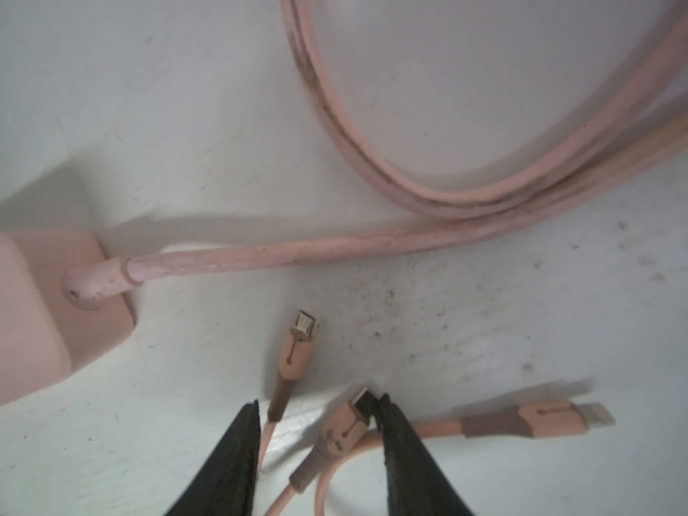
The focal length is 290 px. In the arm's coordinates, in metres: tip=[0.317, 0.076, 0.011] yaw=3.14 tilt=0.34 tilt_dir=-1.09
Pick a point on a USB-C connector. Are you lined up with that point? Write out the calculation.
USB-C connector: at (343, 428)
Where the gripper would land: (321, 406)
Gap right in the image ~ 0.009 m
Gap up in the image ~ -0.003 m
Image right, in the arm's axes = (cos(yaw), sin(yaw)) = (cos(3.14), sin(3.14)) = (-1.000, 0.002)
Image up, in the arm's axes = (-sin(yaw), cos(yaw)) = (-0.002, -1.000)
Move = gap right * image right + gap up * image up = 0.009 * (-1.000, 0.002) + (-0.003) * (-0.002, -1.000) = (-0.009, 0.003) m
Target = tip + move = (0.317, 0.076) + (-0.009, 0.003) = (0.308, 0.079) m
Distance to move = sqrt((-0.009)**2 + 0.003**2) = 0.009 m
Lined up (within 0.02 m)? 0.009 < 0.02, so yes
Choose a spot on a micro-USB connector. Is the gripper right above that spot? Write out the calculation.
Micro-USB connector: at (295, 349)
Where the gripper would land: (321, 406)
Gap right in the image ~ -0.008 m
Gap up in the image ~ 0.021 m
Image right, in the arm's axes = (cos(yaw), sin(yaw)) = (cos(3.14), sin(3.14)) = (-1.000, 0.002)
Image up, in the arm's axes = (-sin(yaw), cos(yaw)) = (-0.002, -1.000)
Move = gap right * image right + gap up * image up = -0.008 * (-1.000, 0.002) + 0.021 * (-0.002, -1.000) = (0.008, -0.021) m
Target = tip + move = (0.317, 0.076) + (0.008, -0.021) = (0.325, 0.055) m
Distance to move = sqrt(0.008**2 + (-0.021)**2) = 0.022 m
Lined up (within 0.02 m)? 0.022 >= 0.02, so no
